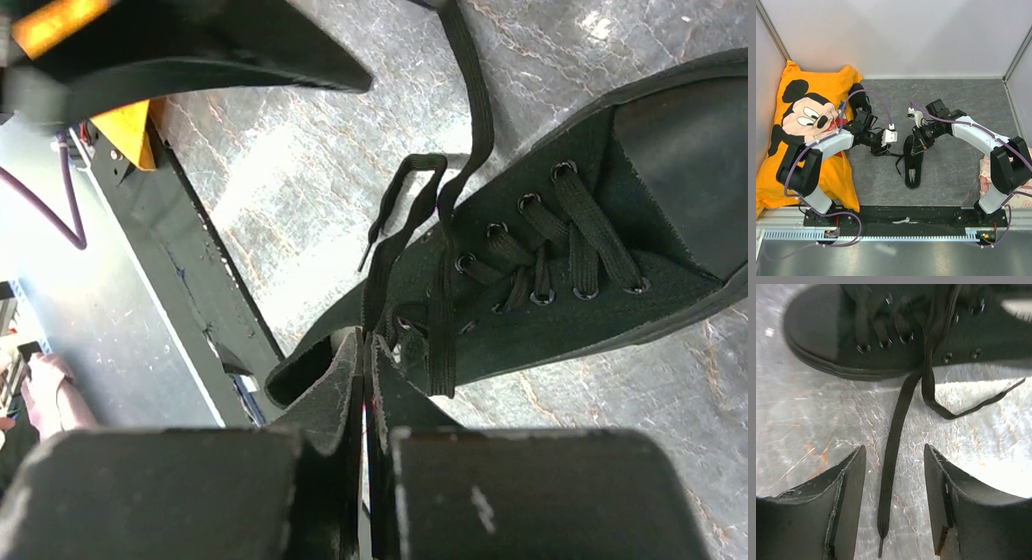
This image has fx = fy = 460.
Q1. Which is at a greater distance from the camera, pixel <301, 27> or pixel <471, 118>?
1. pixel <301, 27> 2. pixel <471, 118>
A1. 2.

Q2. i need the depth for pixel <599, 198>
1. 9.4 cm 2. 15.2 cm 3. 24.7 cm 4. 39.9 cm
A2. 2.

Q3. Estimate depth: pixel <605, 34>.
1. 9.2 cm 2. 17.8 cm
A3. 2.

